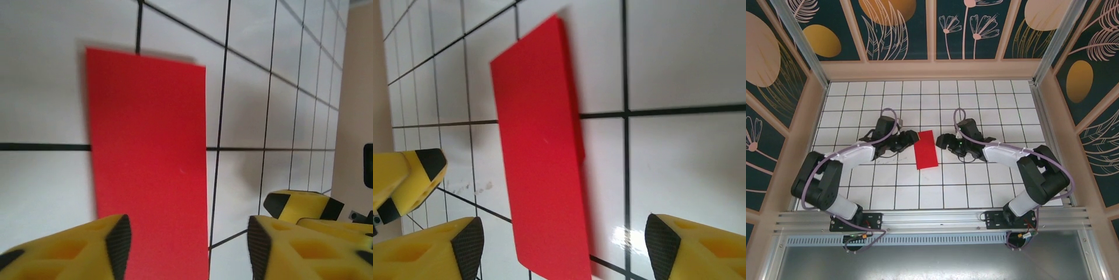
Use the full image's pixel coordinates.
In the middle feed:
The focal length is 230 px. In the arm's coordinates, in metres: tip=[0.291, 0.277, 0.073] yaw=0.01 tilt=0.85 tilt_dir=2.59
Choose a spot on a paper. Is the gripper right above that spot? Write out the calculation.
Paper: pixel (539, 169)
Where the gripper would land: (635, 195)
Offset right in the image ≈ -0.081 m
Offset up in the image ≈ 0.008 m
Image right, in the arm's axes = (cos(yaw), sin(yaw)) = (cos(0.01), sin(0.01)) = (1.000, 0.010)
Image up, in the arm's axes = (-sin(yaw), cos(yaw)) = (-0.010, 1.000)
Move = offset right × image right + offset up × image up = -0.081 × (1.000, 0.010) + 0.008 × (-0.010, 1.000) = (-0.081, 0.007) m
Goal = tip + move = (0.291, 0.277) + (-0.081, 0.007) = (0.210, 0.284) m
Length of the move = √((-0.081)² + 0.007²) = 0.081 m
Lined up (within 0.02 m)? 0.081 ≥ 0.02, so no
